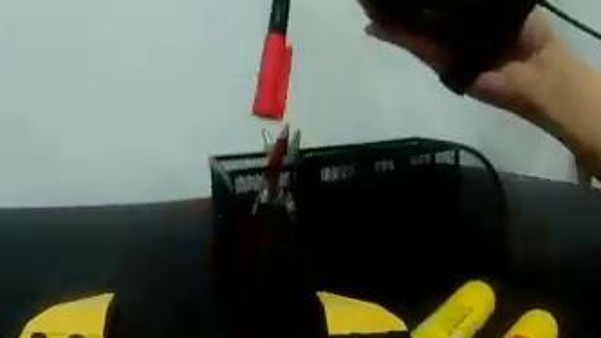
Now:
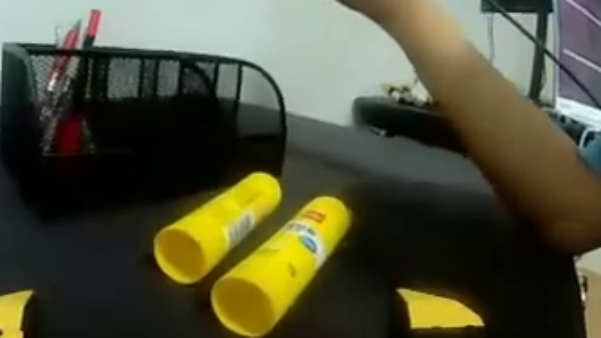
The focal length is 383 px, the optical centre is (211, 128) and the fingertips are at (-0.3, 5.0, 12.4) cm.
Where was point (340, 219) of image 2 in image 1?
out of view
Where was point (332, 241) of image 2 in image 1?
out of view
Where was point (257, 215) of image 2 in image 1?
[465, 336]
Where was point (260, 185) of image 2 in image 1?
[473, 297]
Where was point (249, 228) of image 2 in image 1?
out of view
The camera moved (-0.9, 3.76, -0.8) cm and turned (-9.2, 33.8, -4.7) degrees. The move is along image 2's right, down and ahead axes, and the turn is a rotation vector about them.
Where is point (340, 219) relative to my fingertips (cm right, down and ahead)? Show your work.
Same point in image 1: out of view, so can't triangulate
Depth by eye ~ 20.9 cm
Right of the camera ~ 7.5 cm
Down from the camera ~ 5.3 cm
From the fingertips = (right, down, depth) - fingertips = (7.5, 5.3, 20.9) - (-0.3, 5.0, 12.4) = (7.8, 0.3, 8.5) cm
Between the fingers? no
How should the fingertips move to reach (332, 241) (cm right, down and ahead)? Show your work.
Same point in image 1: out of view, so can't triangulate
Depth by eye ~ 19.1 cm
Right of the camera ~ 6.5 cm
Down from the camera ~ 6.0 cm
From the fingertips = (right, down, depth) - fingertips = (6.5, 6.0, 19.1) - (-0.3, 5.0, 12.4) = (6.8, 1.0, 6.7) cm
Between the fingers? no
